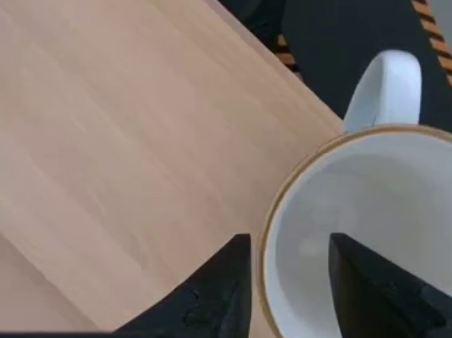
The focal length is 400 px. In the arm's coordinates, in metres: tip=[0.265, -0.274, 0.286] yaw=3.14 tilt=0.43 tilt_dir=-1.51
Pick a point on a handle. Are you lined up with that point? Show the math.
Handle: at (386, 97)
Spot straight below the gripper: (279, 225)
Offset right in the picture ≈ 0.038 m
Offset up in the picture ≈ 0.052 m
Picture right, in the arm's axes = (cos(yaw), sin(yaw)) = (cos(3.14), sin(3.14)) = (-1.000, 0.002)
Picture up, in the arm's axes = (-sin(yaw), cos(yaw)) = (-0.002, -1.000)
Move = offset right × picture right + offset up × picture up = 0.038 × (-1.000, 0.002) + 0.052 × (-0.002, -1.000) = (-0.038, -0.052) m
Goal = tip + move = (0.265, -0.274) + (-0.038, -0.052) = (0.227, -0.326) m
Length of the move = √((-0.038)² + (-0.052)²) = 0.064 m
Lined up (within 0.02 m)? 0.064 ≥ 0.02, so no
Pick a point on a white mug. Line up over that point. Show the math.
White mug: at (424, 196)
Spot straight below the gripper: (279, 225)
Offset right in the picture ≈ 0.057 m
Offset up in the picture ≈ 0.015 m
Picture right, in the arm's axes = (cos(yaw), sin(yaw)) = (cos(3.14), sin(3.14)) = (-1.000, 0.002)
Picture up, in the arm's axes = (-sin(yaw), cos(yaw)) = (-0.002, -1.000)
Move = offset right × picture right + offset up × picture up = 0.057 × (-1.000, 0.002) + 0.015 × (-0.002, -1.000) = (-0.057, -0.015) m
Goal = tip + move = (0.265, -0.274) + (-0.057, -0.015) = (0.208, -0.289) m
Length of the move = √((-0.057)² + (-0.015)²) = 0.059 m
Lined up before the move (within 0.02 m)? 0.059 ≥ 0.02, so no
